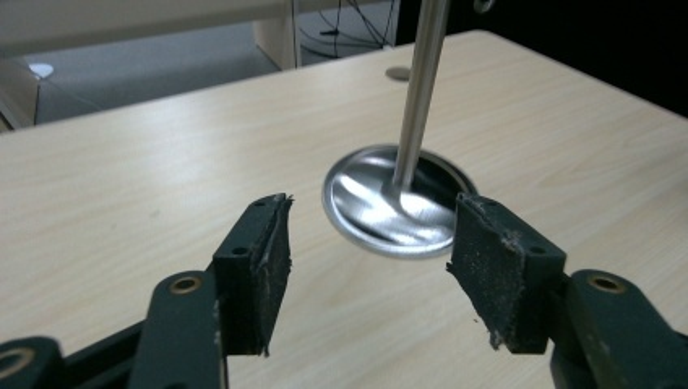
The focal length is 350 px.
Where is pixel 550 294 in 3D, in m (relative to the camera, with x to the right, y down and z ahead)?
(0.041, 0.020, 0.070)

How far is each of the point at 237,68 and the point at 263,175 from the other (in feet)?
6.07

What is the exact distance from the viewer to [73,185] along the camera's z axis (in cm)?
32.2

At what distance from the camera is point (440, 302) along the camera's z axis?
256 millimetres

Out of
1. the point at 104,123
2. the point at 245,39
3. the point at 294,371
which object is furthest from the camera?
the point at 245,39

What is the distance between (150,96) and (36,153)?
1.58 m

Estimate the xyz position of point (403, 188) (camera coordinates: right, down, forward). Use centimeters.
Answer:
(5.4, -0.6, 32.6)

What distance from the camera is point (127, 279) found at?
0.842ft

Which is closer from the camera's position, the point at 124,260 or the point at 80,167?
the point at 124,260

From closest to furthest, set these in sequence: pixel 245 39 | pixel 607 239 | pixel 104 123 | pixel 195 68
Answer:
1. pixel 607 239
2. pixel 104 123
3. pixel 195 68
4. pixel 245 39

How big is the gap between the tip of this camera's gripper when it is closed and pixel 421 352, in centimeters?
15.6

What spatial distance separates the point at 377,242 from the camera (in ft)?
0.94

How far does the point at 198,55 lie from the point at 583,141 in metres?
2.15

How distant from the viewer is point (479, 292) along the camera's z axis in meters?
0.09

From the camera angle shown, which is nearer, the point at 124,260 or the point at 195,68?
the point at 124,260

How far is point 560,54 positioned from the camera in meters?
1.05

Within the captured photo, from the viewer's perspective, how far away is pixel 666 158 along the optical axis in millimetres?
404

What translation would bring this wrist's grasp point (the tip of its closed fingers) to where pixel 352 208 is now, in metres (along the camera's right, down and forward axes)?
(-0.002, 0.004, 0.198)

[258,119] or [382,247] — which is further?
[258,119]

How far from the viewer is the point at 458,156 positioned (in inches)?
15.12

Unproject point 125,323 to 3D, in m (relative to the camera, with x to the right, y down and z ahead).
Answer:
(-0.147, 0.086, 0.234)

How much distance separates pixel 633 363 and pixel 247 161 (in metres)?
0.35

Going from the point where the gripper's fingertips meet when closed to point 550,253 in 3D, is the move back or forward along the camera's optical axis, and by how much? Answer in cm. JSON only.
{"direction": "back", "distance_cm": 4.4}

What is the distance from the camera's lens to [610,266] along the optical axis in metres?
0.29

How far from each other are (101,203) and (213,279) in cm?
30.6

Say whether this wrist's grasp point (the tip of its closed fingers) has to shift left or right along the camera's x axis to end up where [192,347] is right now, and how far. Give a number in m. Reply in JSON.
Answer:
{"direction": "left", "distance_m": 0.032}

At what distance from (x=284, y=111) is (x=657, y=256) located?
15.68 inches
